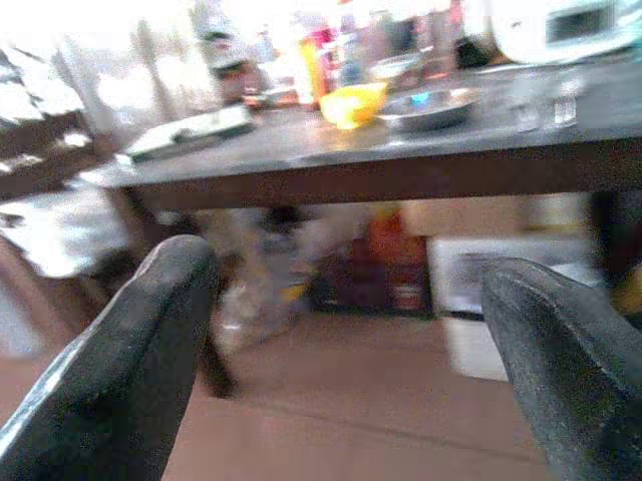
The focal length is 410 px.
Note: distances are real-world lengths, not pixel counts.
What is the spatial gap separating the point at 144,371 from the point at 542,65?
96.5 centimetres

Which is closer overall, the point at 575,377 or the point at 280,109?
the point at 575,377

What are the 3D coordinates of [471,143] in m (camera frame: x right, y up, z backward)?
(0.194, 0.124, -0.520)

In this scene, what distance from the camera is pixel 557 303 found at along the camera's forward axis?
75 millimetres

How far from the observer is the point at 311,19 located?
115.0 cm

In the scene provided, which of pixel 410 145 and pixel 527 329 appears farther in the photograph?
pixel 410 145

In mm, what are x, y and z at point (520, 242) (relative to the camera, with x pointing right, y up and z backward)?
(500, -6, -1017)

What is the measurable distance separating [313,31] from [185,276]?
122.3 cm

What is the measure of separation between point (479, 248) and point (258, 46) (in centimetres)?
88.3

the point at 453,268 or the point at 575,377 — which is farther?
the point at 453,268

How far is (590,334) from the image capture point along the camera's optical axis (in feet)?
0.219

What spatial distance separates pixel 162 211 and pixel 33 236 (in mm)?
597

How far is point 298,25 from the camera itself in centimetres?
113.7

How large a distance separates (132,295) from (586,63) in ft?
3.116

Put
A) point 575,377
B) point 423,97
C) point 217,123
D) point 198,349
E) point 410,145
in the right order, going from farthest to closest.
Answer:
point 217,123, point 423,97, point 410,145, point 198,349, point 575,377

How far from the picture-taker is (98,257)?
3.997 ft

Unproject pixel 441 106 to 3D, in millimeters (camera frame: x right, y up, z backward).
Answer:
(197, 218, -662)

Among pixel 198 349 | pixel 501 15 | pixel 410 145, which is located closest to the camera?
pixel 198 349

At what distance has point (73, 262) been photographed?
1.209 m

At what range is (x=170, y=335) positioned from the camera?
71mm

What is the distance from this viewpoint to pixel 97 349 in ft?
0.202

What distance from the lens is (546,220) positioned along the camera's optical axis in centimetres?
102.6

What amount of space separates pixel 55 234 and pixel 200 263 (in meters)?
1.317
